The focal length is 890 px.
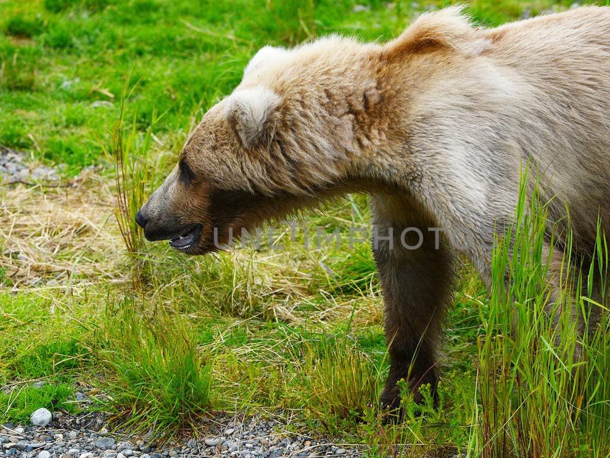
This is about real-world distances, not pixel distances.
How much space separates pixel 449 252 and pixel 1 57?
5402 millimetres

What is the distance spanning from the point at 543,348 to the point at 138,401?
207cm

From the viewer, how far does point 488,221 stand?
3675 mm

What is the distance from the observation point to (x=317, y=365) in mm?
4526

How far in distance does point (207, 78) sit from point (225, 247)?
124 inches

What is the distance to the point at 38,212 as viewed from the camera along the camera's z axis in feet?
21.0

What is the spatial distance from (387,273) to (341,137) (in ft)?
2.57

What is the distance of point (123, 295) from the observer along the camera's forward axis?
5.52 m

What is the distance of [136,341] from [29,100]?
13.0ft

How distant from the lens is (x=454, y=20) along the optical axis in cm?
417

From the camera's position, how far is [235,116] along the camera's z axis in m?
4.19

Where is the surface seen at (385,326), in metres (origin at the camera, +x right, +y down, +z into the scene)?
(0.41, 0.49, 4.49)

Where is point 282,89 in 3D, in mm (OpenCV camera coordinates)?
(-104, -659, 4212)

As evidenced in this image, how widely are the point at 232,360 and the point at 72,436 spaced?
916 mm

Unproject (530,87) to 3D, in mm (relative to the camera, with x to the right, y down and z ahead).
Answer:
(1028, -647, 4021)

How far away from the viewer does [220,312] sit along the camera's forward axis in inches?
217

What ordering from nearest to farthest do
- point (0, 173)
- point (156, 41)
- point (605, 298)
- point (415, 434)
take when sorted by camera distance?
point (415, 434)
point (605, 298)
point (0, 173)
point (156, 41)

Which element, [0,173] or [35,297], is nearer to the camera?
[35,297]

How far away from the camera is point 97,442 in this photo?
14.1 ft

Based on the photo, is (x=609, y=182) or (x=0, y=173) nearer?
(x=609, y=182)

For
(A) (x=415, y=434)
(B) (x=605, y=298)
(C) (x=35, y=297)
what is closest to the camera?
(A) (x=415, y=434)

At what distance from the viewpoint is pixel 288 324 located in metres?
5.35

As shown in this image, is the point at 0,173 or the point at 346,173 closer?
the point at 346,173
